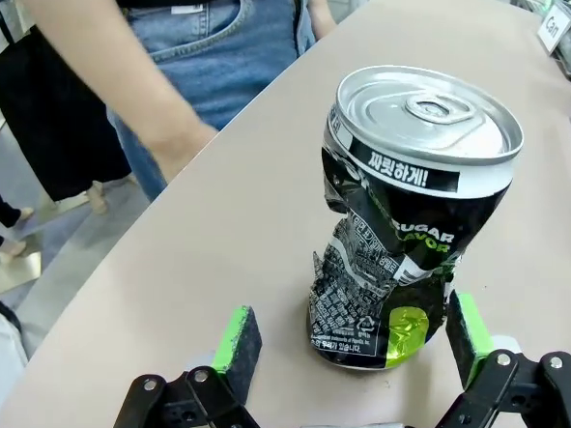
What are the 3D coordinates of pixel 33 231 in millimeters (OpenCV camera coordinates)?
(-1227, 84, 1387)

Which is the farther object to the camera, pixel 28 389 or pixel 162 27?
pixel 162 27

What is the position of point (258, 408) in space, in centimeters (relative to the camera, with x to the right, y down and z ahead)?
(-1.4, 9.5, 15.3)

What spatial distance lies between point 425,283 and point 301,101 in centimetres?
23.9

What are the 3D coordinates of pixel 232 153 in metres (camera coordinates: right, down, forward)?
(-0.042, -0.048, 0.272)

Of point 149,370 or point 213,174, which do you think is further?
point 213,174

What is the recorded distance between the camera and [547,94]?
331 mm

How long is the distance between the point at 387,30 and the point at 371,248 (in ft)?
1.418

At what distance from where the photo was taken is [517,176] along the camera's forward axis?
0.242 metres

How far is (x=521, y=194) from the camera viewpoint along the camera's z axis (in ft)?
0.754

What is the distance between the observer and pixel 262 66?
40.0cm

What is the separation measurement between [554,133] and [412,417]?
1.034ft

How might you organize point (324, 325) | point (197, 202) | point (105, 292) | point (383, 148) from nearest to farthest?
point (383, 148), point (324, 325), point (105, 292), point (197, 202)

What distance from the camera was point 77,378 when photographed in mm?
160

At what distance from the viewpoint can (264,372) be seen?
0.164 m

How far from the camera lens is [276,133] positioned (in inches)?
11.17

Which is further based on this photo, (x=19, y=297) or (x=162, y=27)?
(x=19, y=297)

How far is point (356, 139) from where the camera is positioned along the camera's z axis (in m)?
0.088

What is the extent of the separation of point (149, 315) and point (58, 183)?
52.63 inches

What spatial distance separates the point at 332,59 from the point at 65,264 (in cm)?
138.2

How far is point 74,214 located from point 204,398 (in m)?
1.658

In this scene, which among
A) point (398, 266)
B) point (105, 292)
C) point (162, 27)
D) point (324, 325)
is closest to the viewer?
point (398, 266)

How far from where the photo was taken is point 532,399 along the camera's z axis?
74 millimetres
